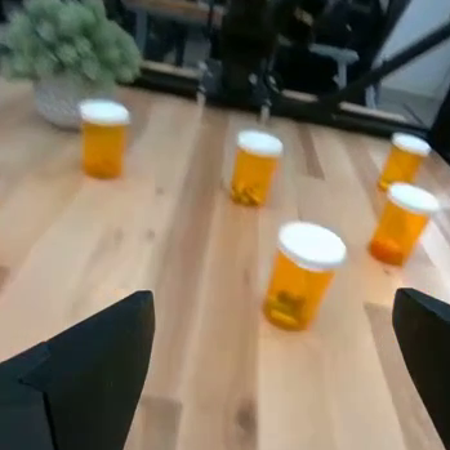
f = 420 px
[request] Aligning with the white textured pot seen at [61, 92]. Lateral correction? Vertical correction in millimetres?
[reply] Left by 211 mm / up by 49 mm
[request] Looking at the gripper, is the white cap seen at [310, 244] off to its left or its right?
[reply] Right
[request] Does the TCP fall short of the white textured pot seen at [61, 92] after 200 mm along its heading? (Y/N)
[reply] Y
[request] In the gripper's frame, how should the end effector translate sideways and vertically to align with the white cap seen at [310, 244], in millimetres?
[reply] Right by 35 mm / down by 44 mm
